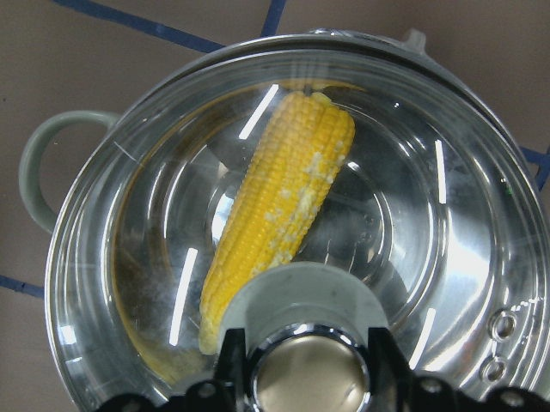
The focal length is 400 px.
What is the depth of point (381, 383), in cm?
13.4
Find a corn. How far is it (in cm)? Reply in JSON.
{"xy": [306, 139], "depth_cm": 22.0}
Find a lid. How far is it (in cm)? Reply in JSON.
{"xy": [430, 215], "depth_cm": 26.1}
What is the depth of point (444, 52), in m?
0.30
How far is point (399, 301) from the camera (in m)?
0.28
